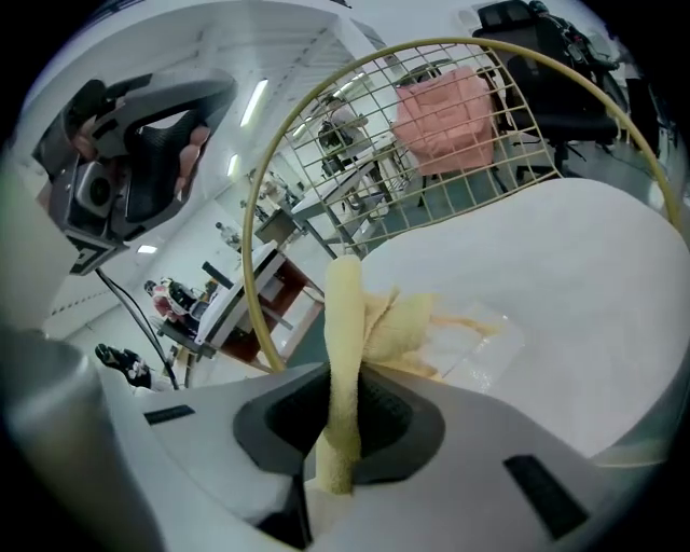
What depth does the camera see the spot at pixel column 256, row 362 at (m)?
The spot at pixel column 256, row 362 sits about 0.735 metres away.
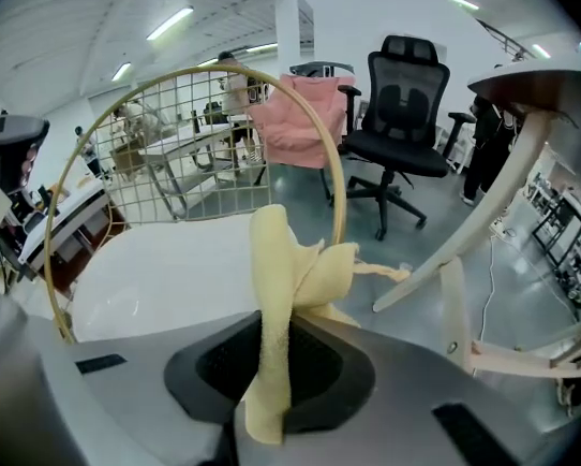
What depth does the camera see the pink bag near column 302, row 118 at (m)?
The pink bag near column 302, row 118 sits about 1.147 metres away.
